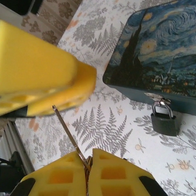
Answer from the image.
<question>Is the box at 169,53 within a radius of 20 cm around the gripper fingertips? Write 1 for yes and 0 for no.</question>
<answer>1</answer>
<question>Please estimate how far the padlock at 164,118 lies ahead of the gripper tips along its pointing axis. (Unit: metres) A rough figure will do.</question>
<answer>0.10 m</answer>
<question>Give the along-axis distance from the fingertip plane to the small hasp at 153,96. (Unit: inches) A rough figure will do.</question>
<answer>4 in</answer>
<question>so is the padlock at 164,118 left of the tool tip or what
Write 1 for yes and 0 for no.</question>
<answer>0</answer>
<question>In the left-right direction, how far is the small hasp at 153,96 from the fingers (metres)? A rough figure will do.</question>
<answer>0.08 m right</answer>
